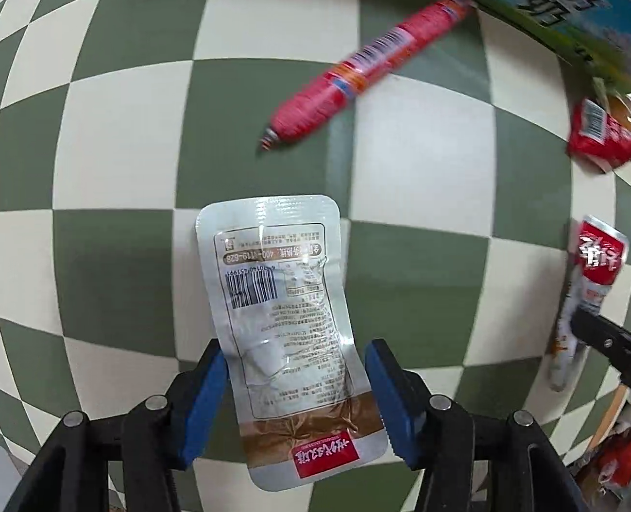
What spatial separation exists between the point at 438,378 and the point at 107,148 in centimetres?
23.5

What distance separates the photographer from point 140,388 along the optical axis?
0.148m

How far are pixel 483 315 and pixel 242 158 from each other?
0.163 metres

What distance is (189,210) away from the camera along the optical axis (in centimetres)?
13.3

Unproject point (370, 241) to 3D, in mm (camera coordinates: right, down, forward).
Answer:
(27, -7, 145)

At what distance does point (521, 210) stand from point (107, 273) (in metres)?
0.244

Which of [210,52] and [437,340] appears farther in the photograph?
[437,340]

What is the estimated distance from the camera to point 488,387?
0.175m

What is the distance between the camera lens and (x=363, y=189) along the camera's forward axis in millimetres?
140

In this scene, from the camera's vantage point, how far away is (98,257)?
13.1 cm

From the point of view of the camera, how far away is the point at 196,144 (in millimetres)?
128

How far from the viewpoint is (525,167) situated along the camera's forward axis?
0.147 m

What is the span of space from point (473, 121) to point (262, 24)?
0.124 m

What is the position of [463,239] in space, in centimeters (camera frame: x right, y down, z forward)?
(8.1, -1.0, 15.0)

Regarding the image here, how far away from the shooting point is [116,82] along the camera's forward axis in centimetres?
11.4

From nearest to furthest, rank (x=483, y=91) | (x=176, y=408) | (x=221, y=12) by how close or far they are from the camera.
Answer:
1. (x=176, y=408)
2. (x=221, y=12)
3. (x=483, y=91)

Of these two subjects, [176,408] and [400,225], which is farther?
[400,225]
